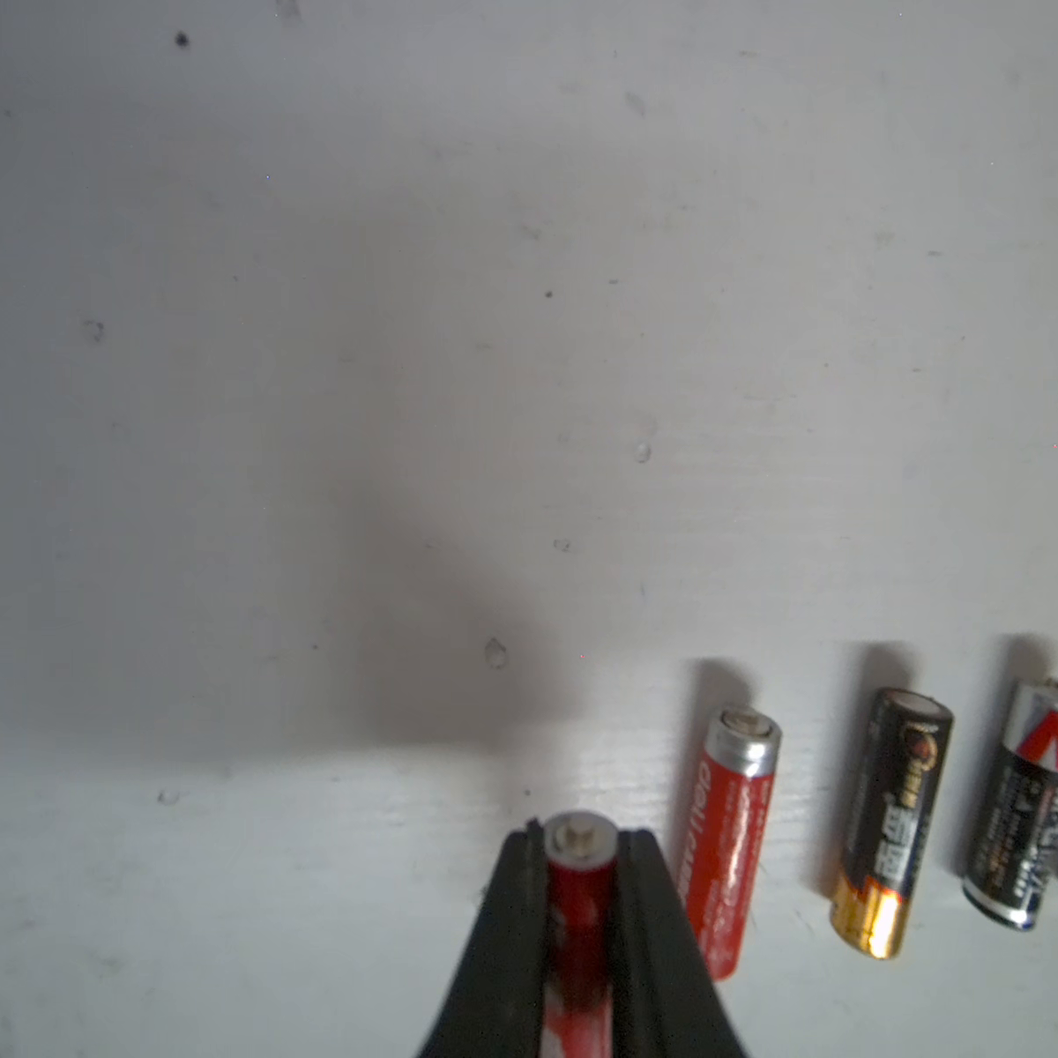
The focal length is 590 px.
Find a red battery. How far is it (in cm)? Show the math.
Location: (741, 747)
Edges: (685, 836), (759, 849)
Size in the image = sqrt((759 - 685)**2 + (849 - 836)**2) = 75 px
Physical size ~ 1.4 cm
Distance = focal length * physical size / size in the image = 590 * 1.4 / 75 = 11.0 cm
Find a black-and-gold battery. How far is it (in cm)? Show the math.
Location: (905, 740)
Edges: (859, 949), (916, 693)
Size in the image = sqrt((916 - 859)**2 + (949 - 693)**2) = 262 px
Physical size ~ 5.1 cm
Distance = focal length * physical size / size in the image = 590 * 5.1 / 262 = 11.5 cm
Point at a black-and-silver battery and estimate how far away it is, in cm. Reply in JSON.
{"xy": [1053, 711], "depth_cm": 11.8}
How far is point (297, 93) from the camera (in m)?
0.094
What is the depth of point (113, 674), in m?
0.103
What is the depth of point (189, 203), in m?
0.094
